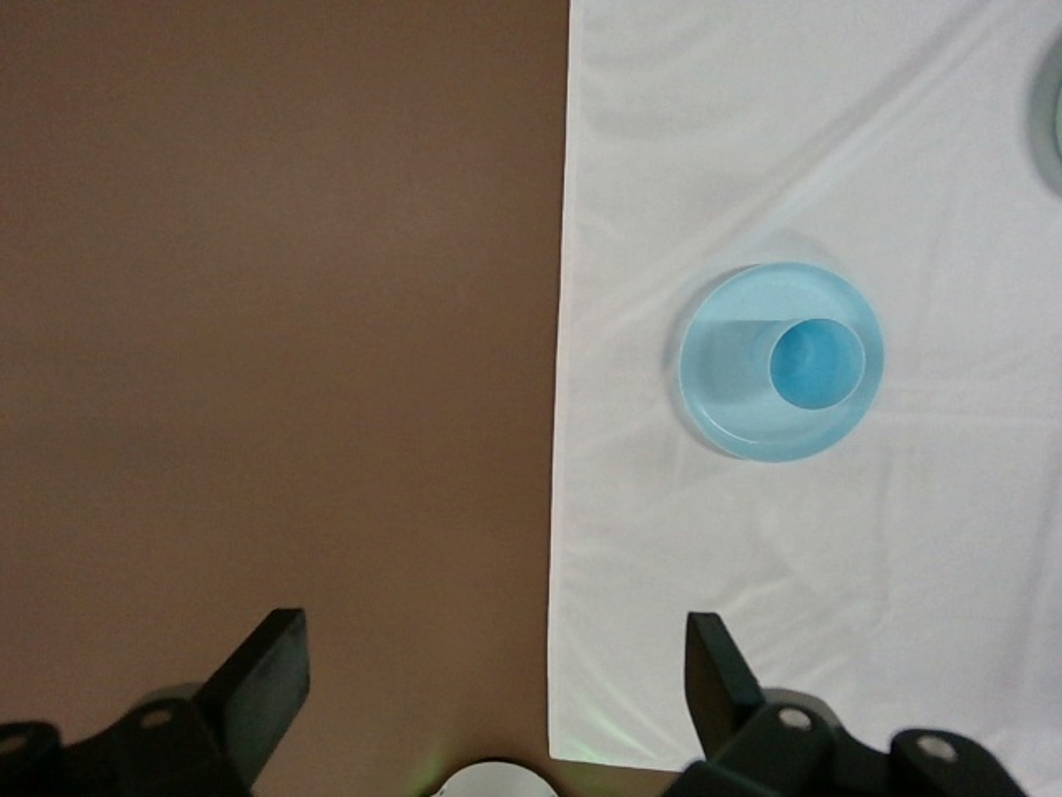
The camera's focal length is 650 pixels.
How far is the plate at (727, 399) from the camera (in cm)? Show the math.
True size ≈ 18.9 cm
Edges: (676, 362), (883, 362)
Size in pixels = 883 − 676 = 207 px
Depth = focal length × true size / size in pixels = 650 × 18.9 / 207 = 59.3 cm
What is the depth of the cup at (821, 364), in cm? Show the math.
True size ≈ 7.9 cm
Edges: (770, 364), (862, 364)
Size in pixels = 862 − 770 = 92 px
Depth = focal length × true size / size in pixels = 650 × 7.9 / 92 = 55.8 cm
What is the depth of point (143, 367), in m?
0.634
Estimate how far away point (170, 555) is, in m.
0.677
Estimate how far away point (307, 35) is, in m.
0.561
